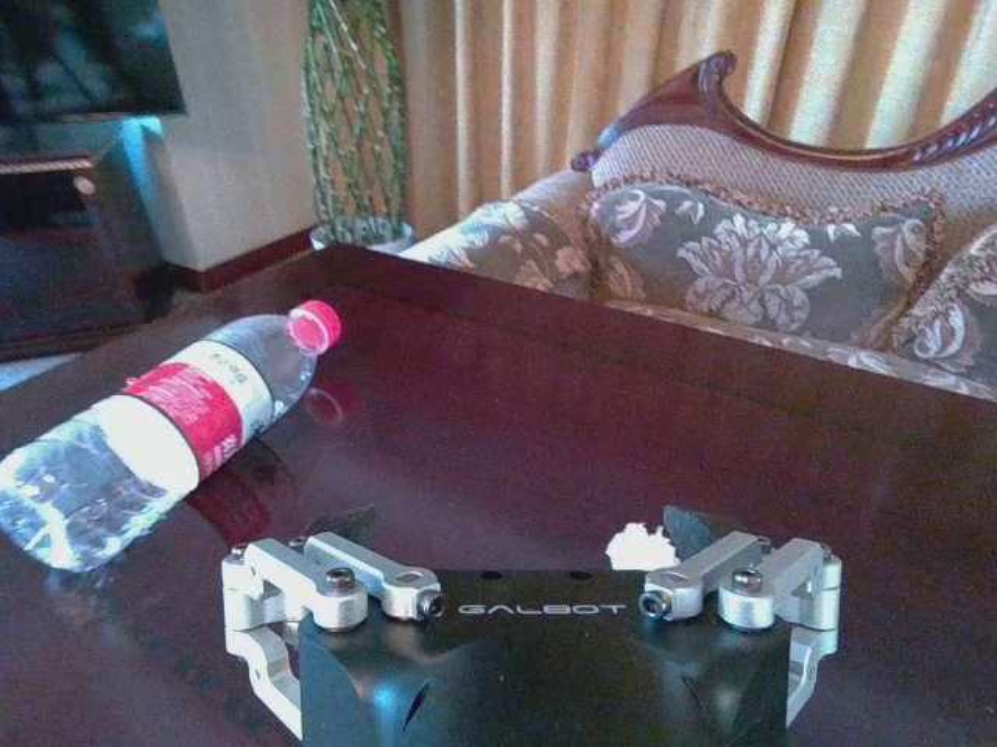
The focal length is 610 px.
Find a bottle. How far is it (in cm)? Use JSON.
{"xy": [162, 428], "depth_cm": 28.6}
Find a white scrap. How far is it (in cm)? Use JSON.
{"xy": [639, 543], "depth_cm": 27.9}
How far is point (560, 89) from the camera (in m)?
2.142
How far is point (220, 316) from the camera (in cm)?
50.6
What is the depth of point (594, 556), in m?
0.282
